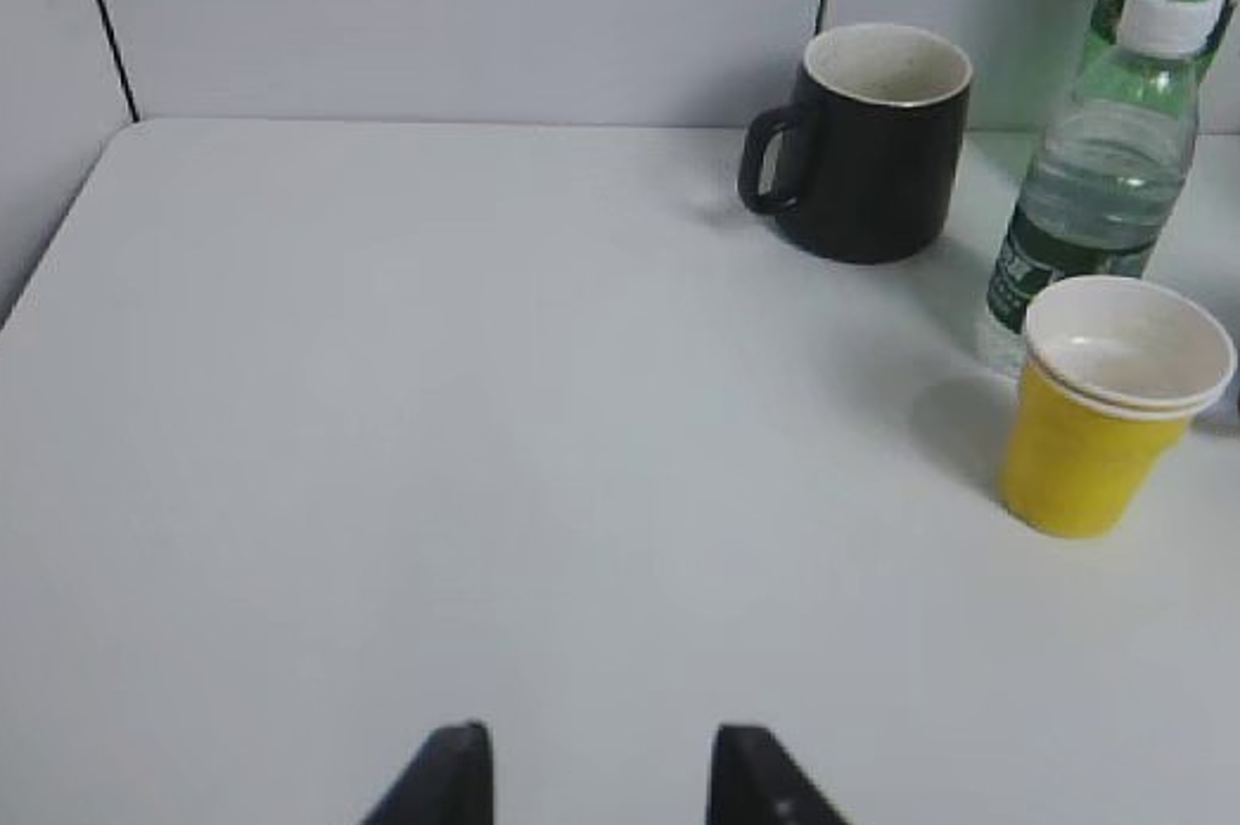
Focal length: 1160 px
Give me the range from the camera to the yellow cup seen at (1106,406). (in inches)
16.4 in.
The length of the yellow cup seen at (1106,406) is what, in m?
0.099 m.
